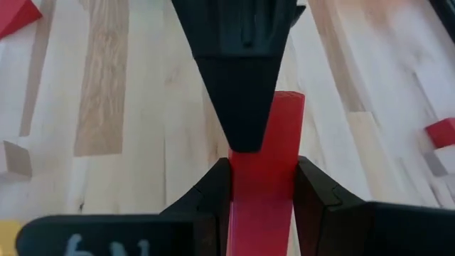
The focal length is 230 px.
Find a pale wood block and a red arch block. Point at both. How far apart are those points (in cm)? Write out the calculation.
Pale wood block: at (15, 156), depth ~ 21.1 cm
Red arch block: at (19, 13), depth ~ 26.8 cm
Gap in the image plane ~ 16.7 cm
Depth gap = 26.8 - 21.1 = 5.7 cm
Distance = sqrt(gap in the image plane**2 + depth gap**2) = sqrt(16.7**2 + 5.7**2) = 17.6 cm
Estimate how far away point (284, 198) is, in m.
0.086
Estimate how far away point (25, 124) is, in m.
0.236
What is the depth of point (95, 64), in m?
0.273
